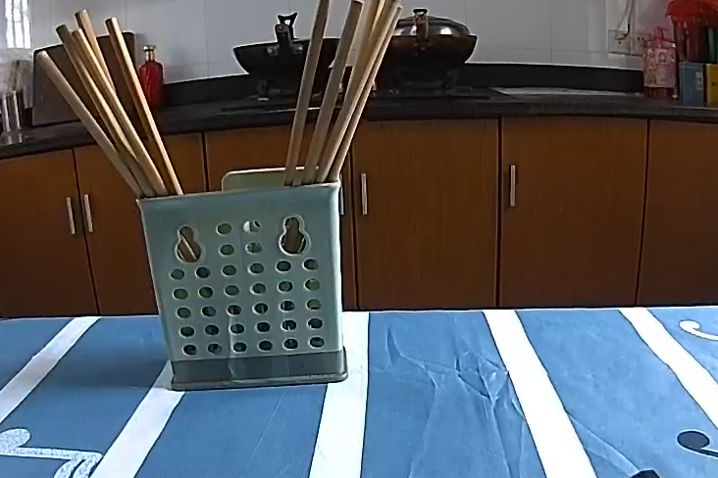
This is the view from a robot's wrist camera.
The physical width of the green perforated utensil holder comes out to 126 millimetres.
